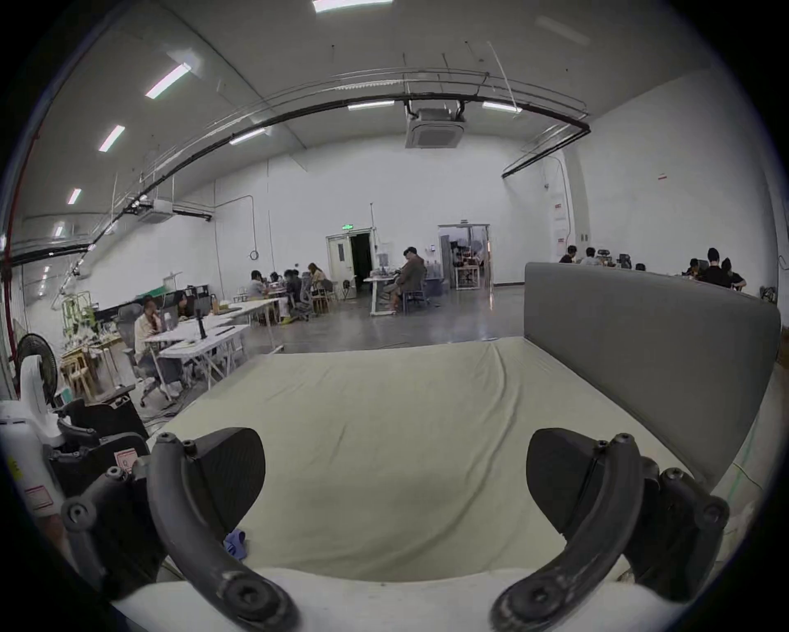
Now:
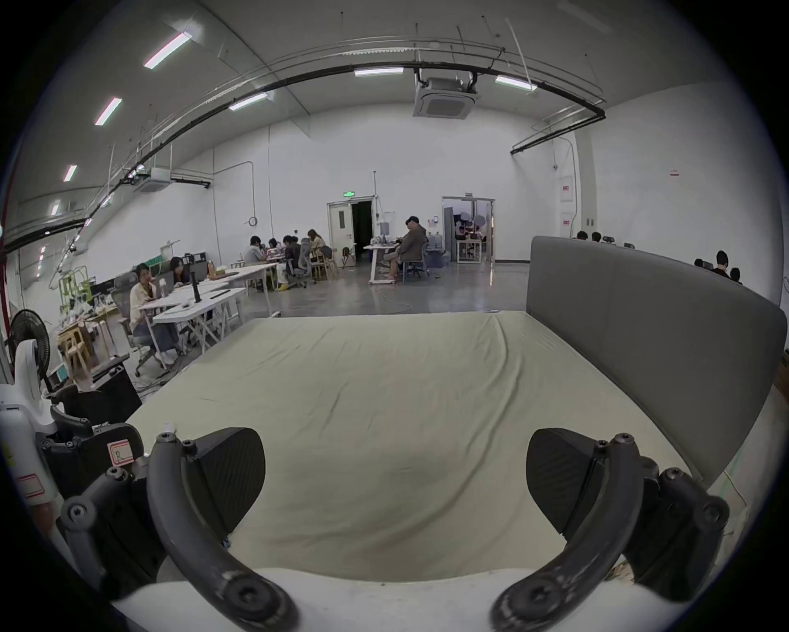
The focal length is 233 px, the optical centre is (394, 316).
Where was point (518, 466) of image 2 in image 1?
[517, 487]
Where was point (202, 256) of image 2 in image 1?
[205, 288]
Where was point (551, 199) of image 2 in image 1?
[545, 218]
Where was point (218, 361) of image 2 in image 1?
[225, 397]
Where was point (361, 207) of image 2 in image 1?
[359, 240]
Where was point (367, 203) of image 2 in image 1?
[366, 235]
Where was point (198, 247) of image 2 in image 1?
[200, 279]
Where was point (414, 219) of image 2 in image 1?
[412, 249]
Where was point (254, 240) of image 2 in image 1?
[255, 274]
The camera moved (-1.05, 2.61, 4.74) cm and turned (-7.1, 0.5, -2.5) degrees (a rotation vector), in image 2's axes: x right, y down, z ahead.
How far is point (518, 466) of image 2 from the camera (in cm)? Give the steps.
Same point in image 1: (517, 487)
Lens distortion: too large to triangulate
Estimated depth ≈ 43.9 cm
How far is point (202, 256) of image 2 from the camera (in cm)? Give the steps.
Same point in image 1: (205, 288)
Lens distortion: too large to triangulate
Estimated depth ≈ 691.3 cm
